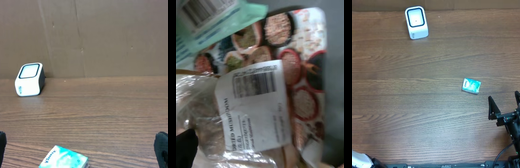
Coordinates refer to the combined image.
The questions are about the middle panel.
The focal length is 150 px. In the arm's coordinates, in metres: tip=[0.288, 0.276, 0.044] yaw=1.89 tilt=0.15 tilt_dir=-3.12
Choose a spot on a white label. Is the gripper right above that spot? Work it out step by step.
White label: pixel (253, 107)
Going straight down, the gripper lands at: (261, 138)
Offset right in the image ~ -0.005 m
Offset up in the image ~ 0.021 m
Image right, in the arm's axes = (cos(yaw), sin(yaw)) = (cos(1.89), sin(1.89)) = (-0.314, 0.949)
Image up, in the arm's axes = (-sin(yaw), cos(yaw)) = (-0.949, -0.314)
Move = offset right * image right + offset up * image up = -0.005 * (-0.314, 0.949) + 0.021 * (-0.949, -0.314) = (-0.018, -0.011) m
Goal = tip + move = (0.288, 0.276) + (-0.018, -0.011) = (0.270, 0.265) m
Distance to move = sqrt((-0.018)**2 + (-0.011)**2) = 0.021 m
Lined up (within 0.02 m)? 0.021 >= 0.02, so no
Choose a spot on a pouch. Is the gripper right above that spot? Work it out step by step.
Pouch: pixel (304, 70)
Going straight down, the gripper lands at: (261, 138)
Offset right in the image ~ 0.026 m
Offset up in the image ~ 0.042 m
Image right, in the arm's axes = (cos(yaw), sin(yaw)) = (cos(1.89), sin(1.89)) = (-0.314, 0.949)
Image up, in the arm's axes = (-sin(yaw), cos(yaw)) = (-0.949, -0.314)
Move = offset right * image right + offset up * image up = 0.026 * (-0.314, 0.949) + 0.042 * (-0.949, -0.314) = (-0.048, 0.011) m
Goal = tip + move = (0.288, 0.276) + (-0.048, 0.011) = (0.240, 0.287) m
Distance to move = sqrt((-0.048)**2 + 0.011**2) = 0.049 m
Lined up (within 0.02 m)? 0.049 >= 0.02, so no
